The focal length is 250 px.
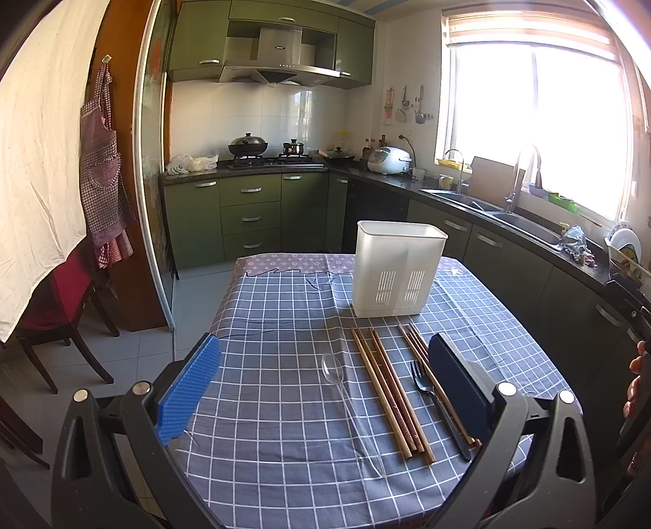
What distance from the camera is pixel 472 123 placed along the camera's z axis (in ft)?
4.335

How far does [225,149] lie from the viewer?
6.260 feet

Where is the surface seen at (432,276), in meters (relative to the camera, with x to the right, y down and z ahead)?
(0.186, 0.017, 0.399)

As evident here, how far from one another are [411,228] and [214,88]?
2.171 m

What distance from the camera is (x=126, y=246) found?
38.22 inches

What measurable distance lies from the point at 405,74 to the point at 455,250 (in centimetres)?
162.4

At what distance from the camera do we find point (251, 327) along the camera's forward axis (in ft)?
1.276

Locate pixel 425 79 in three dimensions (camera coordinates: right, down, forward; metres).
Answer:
(0.792, -1.455, 1.419)

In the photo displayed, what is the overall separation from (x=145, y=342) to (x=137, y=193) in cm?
84.0

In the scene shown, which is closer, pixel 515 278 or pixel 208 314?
pixel 515 278

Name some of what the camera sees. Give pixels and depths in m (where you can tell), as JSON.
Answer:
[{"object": "black plastic fork", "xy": [445, 417], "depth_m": 0.246}, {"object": "white slotted plastic utensil holder", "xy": [396, 270], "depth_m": 0.384}, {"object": "clear plastic spoon", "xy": [331, 370]}, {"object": "grey-blue checked tablecloth", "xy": [268, 318], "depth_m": 0.416}, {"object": "brown wooden chopsticks", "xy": [387, 390], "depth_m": 0.290}]

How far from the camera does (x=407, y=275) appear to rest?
1.282 ft

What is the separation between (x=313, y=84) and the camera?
186.9 cm

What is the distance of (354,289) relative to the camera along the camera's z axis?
1.410 ft

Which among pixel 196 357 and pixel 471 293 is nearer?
pixel 196 357

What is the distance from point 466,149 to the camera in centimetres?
143.9

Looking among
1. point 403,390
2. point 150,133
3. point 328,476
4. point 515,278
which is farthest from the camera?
point 150,133

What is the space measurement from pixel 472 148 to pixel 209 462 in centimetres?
197.0
